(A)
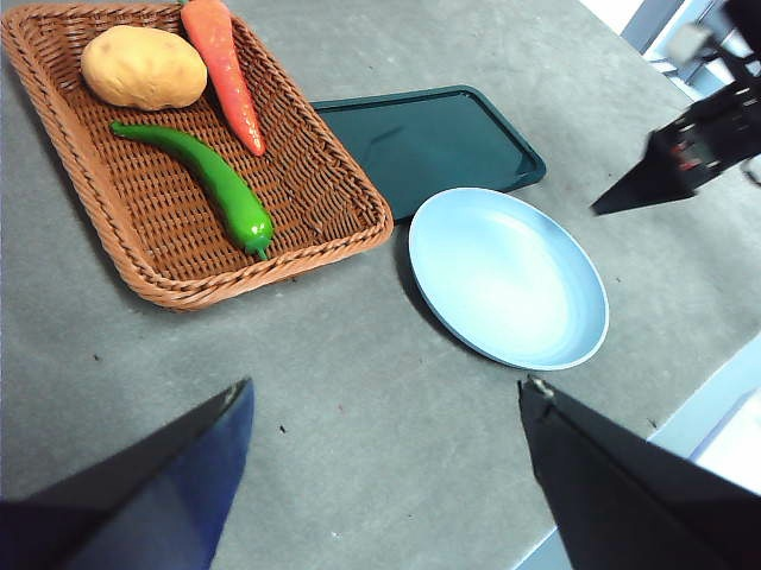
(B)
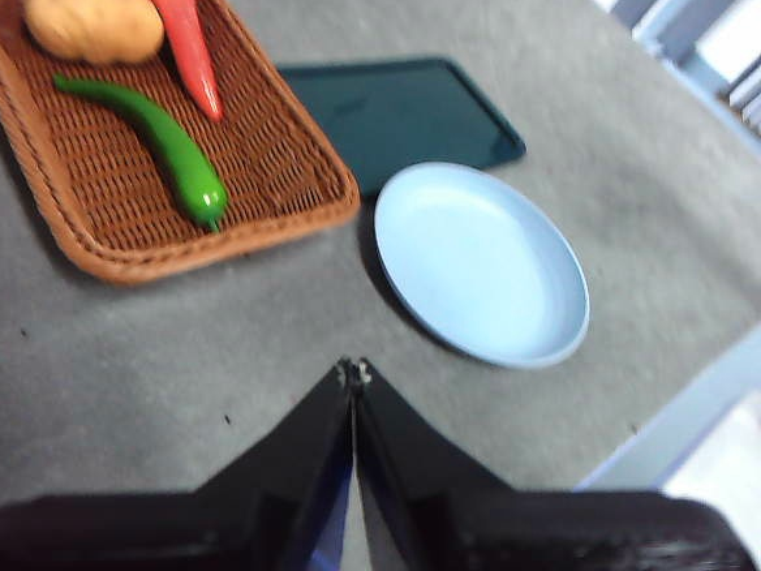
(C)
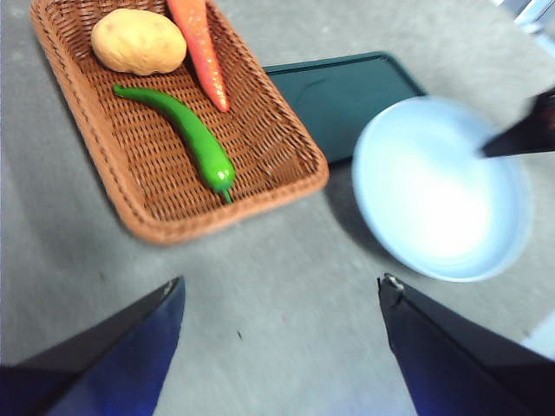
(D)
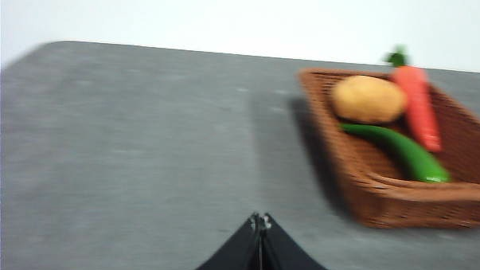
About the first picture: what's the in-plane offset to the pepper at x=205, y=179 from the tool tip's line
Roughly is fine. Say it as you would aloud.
left: five inches, then up: zero inches
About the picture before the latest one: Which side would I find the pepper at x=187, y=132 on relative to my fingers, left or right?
left
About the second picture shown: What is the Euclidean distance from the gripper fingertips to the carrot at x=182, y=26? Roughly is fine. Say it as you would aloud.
sixteen inches
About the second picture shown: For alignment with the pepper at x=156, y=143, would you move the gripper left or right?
left
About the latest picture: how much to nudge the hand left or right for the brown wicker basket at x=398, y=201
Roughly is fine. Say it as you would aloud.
right: four inches
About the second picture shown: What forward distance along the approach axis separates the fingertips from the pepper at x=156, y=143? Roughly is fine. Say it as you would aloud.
eleven inches
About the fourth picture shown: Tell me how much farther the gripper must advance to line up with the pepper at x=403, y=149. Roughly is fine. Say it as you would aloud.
ten inches
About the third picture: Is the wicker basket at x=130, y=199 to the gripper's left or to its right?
left
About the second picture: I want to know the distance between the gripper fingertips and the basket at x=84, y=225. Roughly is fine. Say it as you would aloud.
nine inches
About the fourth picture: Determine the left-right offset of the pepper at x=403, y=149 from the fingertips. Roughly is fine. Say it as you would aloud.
right: six inches
